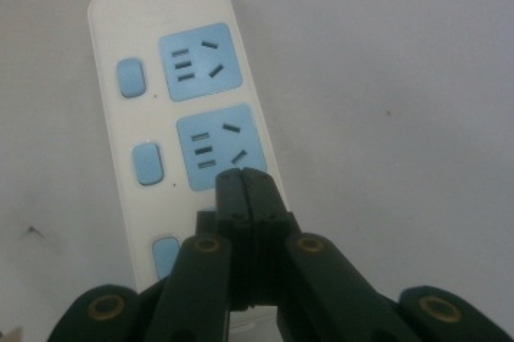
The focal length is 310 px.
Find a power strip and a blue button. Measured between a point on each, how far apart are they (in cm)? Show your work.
Power strip: at (187, 128), depth: about 13.8 cm
Blue button: at (129, 75), depth: about 14.2 cm
Gap across the image: about 3.6 cm
Depth gap = 14.2 - 13.8 = 0.4 cm
Total distance = sqrt(gap across the image^2 + depth gap^2) = sqrt(3.6^2 + 0.4^2) = 3.6 cm
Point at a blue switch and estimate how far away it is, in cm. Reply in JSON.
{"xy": [165, 246], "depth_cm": 13.1}
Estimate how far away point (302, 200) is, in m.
0.160
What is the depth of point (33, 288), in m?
0.159
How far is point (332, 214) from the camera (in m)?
0.158
